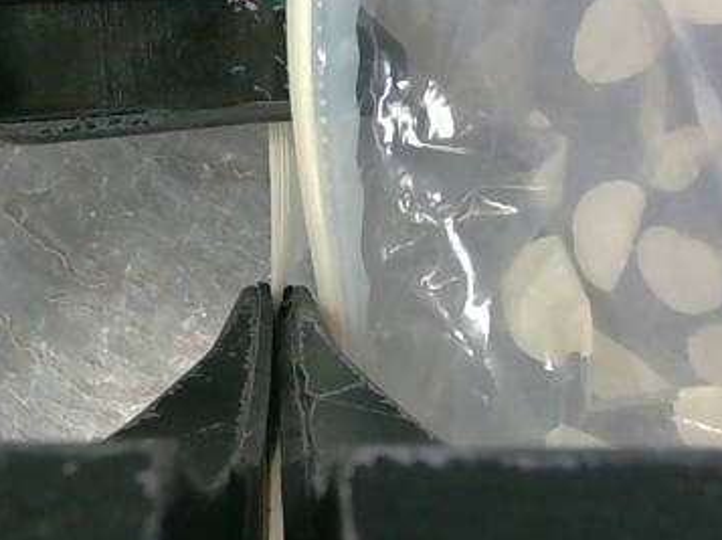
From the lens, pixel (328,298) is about 5.3 inches away.
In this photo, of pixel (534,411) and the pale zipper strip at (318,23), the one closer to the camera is the pale zipper strip at (318,23).
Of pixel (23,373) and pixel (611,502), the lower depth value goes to pixel (611,502).
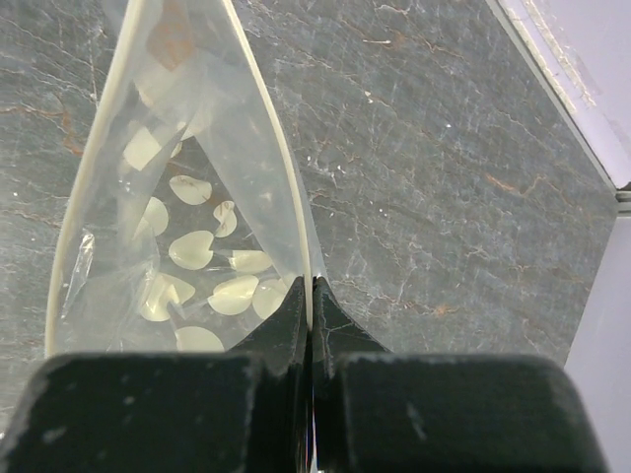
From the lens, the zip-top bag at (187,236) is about 11.1 inches away.
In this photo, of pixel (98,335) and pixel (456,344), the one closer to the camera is pixel (98,335).
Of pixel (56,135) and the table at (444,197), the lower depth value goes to pixel (56,135).
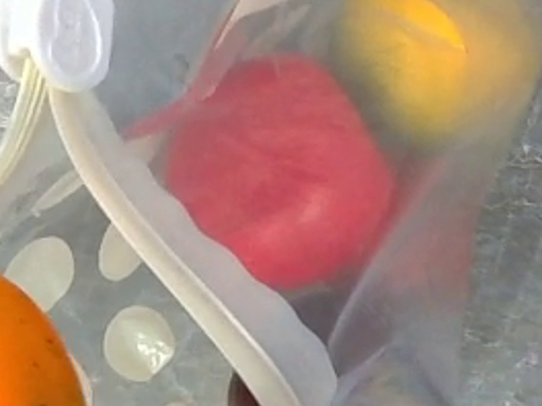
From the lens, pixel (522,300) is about 14.6 inches away.
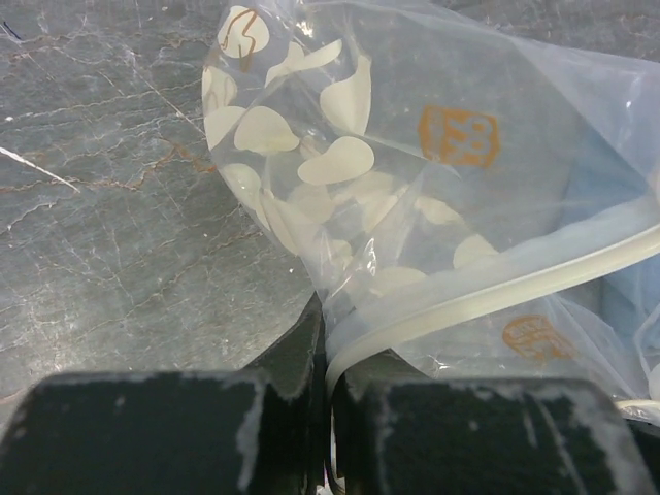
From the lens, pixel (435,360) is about 13.1 inches away.
